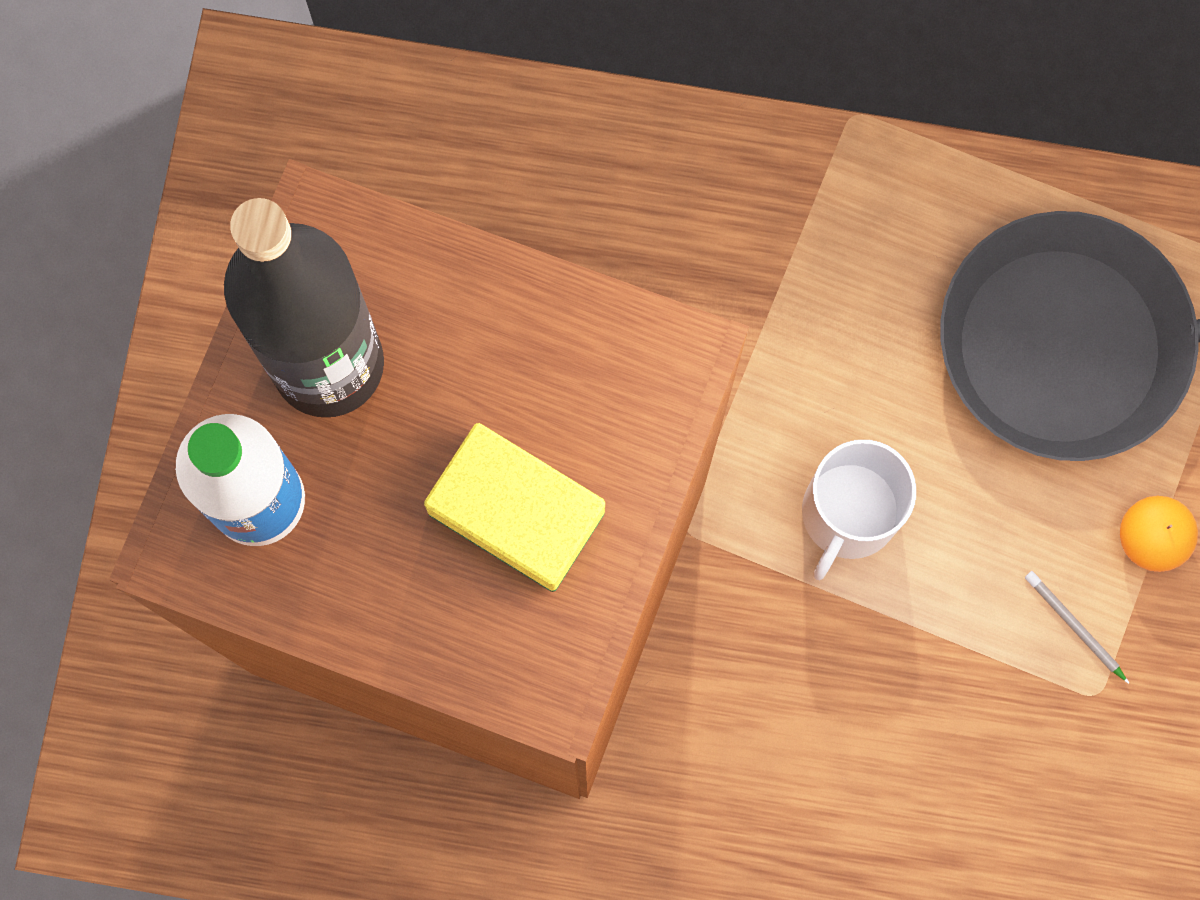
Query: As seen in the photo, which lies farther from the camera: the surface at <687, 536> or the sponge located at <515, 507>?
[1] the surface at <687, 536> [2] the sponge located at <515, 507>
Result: 1
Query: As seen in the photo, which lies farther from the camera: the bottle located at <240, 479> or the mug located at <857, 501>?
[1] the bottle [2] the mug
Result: 2
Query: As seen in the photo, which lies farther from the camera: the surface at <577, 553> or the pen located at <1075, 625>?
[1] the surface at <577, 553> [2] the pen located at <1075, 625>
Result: 2
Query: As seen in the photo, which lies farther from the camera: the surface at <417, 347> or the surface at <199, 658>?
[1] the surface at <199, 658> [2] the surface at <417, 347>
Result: 1
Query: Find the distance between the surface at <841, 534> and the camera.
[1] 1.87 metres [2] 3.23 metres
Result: 1
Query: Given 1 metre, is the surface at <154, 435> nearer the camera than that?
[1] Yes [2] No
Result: 2
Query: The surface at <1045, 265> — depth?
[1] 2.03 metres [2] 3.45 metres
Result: 1
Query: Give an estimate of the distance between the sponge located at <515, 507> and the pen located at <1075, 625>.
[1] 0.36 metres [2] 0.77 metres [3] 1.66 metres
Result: 2
